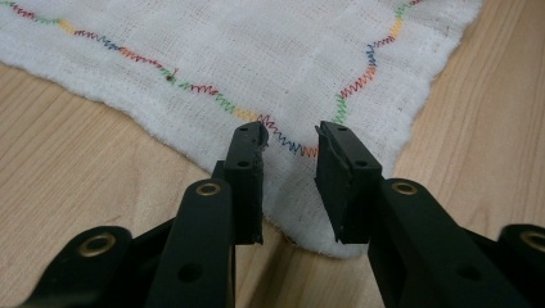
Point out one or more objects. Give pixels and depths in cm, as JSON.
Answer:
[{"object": "cloth", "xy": [257, 58], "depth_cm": 13.5}]

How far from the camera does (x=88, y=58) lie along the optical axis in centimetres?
13.3

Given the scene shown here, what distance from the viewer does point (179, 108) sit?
4.88 inches

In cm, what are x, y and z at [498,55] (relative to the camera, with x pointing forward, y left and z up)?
(13.9, -11.3, 4.9)

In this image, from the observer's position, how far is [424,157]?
118 millimetres

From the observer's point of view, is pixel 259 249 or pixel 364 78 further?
pixel 364 78

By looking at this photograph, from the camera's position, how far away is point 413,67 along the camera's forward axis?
0.135 m

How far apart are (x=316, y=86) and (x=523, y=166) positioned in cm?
9.4

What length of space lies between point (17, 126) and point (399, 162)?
16.5 cm

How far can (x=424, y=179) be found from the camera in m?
0.114

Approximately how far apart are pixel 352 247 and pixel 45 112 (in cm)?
14.3

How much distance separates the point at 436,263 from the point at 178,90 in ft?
0.384

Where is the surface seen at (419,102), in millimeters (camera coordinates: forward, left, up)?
(128, -67, 24)

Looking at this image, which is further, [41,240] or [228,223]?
[41,240]

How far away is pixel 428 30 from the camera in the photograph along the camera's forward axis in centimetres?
14.4

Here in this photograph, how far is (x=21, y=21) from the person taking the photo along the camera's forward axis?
0.142 metres

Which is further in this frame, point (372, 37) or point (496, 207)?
point (372, 37)

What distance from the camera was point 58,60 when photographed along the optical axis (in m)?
0.132
